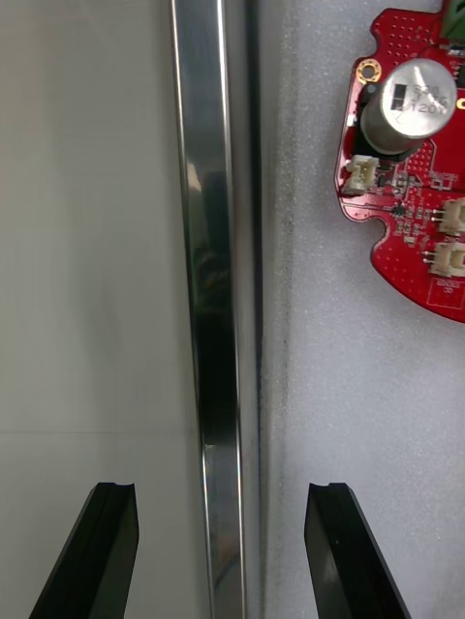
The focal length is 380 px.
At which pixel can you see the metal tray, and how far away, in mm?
(208, 241), 90 mm

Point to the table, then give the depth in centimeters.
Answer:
(86, 241), 12.1 centimeters

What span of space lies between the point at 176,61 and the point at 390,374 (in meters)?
0.11

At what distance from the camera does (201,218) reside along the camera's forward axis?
8.9cm

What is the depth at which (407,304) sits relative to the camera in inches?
4.59

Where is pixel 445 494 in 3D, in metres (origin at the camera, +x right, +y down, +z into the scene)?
(0.079, 0.066, 0.135)

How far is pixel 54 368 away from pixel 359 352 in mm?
105

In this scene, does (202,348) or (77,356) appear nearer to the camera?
(202,348)

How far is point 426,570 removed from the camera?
145 millimetres

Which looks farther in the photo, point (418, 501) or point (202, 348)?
point (418, 501)

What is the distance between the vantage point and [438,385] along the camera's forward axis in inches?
4.86

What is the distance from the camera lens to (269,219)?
112 millimetres

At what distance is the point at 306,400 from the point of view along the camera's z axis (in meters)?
0.13

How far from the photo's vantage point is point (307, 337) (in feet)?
0.40

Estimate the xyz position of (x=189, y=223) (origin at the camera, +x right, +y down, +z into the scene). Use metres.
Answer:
(-0.008, -0.020, 0.090)

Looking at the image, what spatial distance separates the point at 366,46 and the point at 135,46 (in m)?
0.06

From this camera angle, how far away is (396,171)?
96 millimetres

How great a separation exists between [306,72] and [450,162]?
0.04 meters

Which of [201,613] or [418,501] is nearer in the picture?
[418,501]
